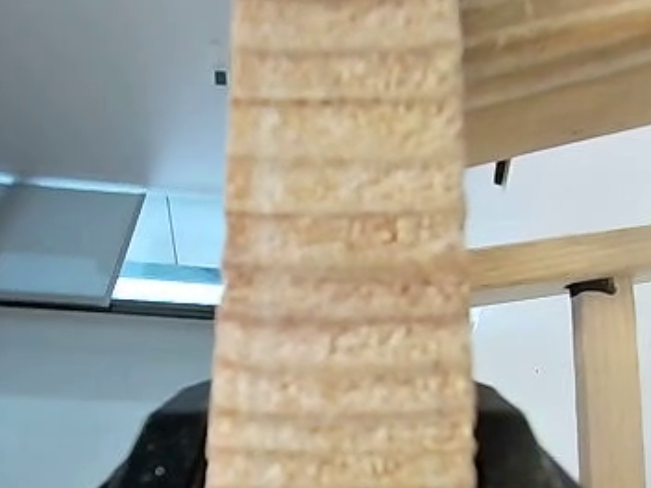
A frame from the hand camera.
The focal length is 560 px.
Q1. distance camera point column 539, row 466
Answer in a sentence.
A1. Point column 539, row 466 is at a depth of 2.3 inches.

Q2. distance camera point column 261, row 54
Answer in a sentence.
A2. Point column 261, row 54 is at a depth of 3.2 inches.

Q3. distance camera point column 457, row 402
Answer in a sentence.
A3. Point column 457, row 402 is at a depth of 2.4 inches.

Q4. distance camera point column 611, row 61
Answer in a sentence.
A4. Point column 611, row 61 is at a depth of 3.8 inches.

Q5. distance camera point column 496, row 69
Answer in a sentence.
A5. Point column 496, row 69 is at a depth of 3.7 inches.

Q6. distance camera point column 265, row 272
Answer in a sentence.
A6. Point column 265, row 272 is at a depth of 2.7 inches.

